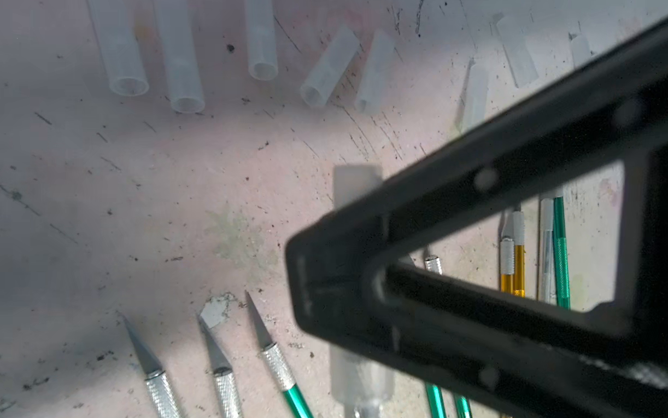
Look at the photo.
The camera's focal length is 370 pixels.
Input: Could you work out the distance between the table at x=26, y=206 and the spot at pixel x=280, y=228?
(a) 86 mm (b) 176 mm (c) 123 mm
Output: a
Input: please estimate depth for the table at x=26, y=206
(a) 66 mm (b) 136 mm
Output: b
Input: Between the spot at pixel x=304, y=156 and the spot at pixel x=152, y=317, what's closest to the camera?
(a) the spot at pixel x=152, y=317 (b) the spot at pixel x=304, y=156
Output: a
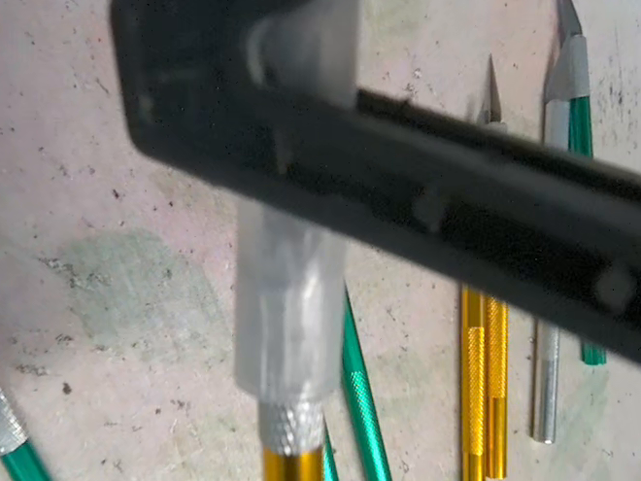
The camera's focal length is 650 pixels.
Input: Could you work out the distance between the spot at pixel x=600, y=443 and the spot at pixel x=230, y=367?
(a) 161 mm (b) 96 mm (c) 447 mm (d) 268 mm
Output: a
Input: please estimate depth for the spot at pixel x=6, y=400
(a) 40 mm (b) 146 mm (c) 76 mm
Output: b
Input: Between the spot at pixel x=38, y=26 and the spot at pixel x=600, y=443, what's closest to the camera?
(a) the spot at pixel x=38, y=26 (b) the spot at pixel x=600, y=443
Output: a
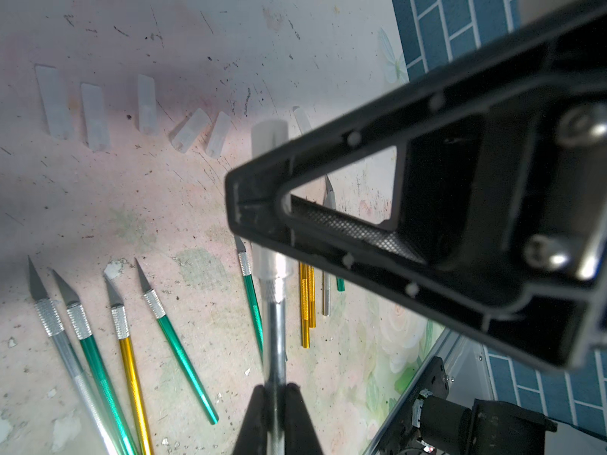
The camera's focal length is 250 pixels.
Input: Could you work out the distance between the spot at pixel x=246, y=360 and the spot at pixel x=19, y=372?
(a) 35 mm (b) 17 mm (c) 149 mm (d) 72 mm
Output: c
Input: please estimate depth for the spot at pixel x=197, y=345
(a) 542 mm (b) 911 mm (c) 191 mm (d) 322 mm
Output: c
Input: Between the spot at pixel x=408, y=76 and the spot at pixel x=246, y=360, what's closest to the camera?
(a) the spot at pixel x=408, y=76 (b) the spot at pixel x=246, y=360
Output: b
